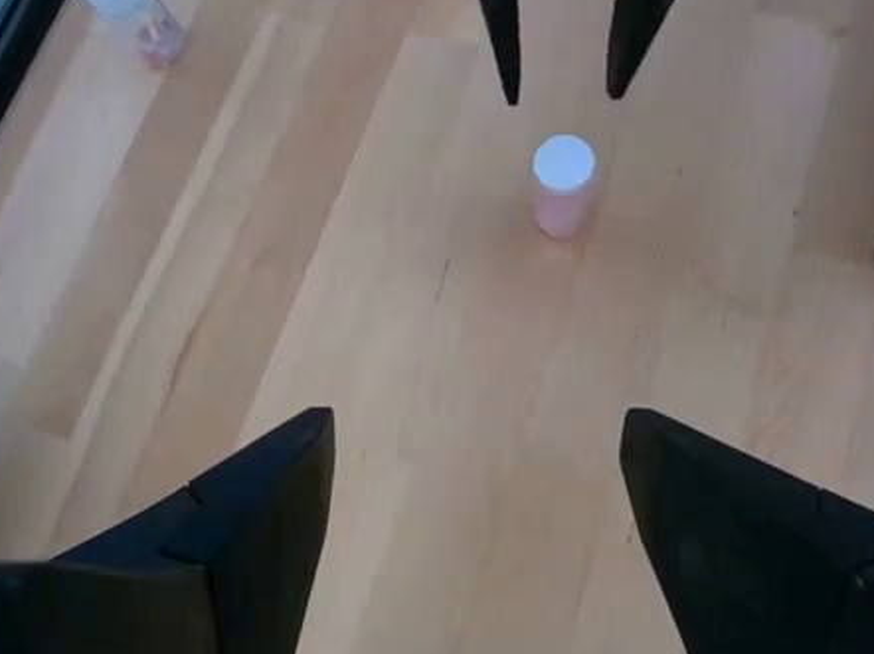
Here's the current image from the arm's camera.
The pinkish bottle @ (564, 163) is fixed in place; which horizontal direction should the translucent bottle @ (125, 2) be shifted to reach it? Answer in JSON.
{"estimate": "right"}
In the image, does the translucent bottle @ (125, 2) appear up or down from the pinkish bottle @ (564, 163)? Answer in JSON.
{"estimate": "up"}
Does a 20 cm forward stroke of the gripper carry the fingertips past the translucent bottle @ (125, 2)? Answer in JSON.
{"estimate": false}
